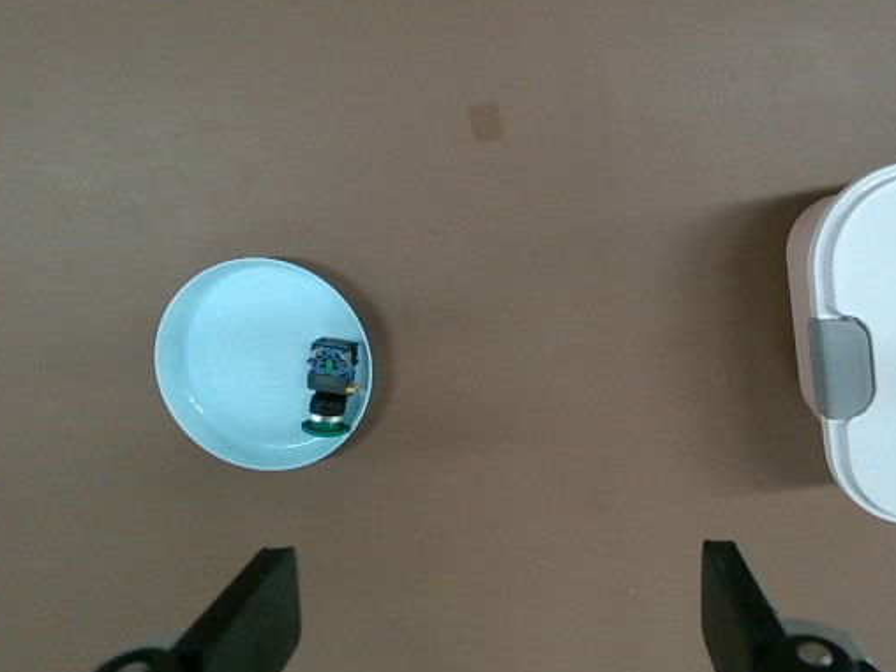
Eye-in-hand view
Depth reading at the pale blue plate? around 23.0 in
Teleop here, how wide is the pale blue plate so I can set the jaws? around 7.2 in
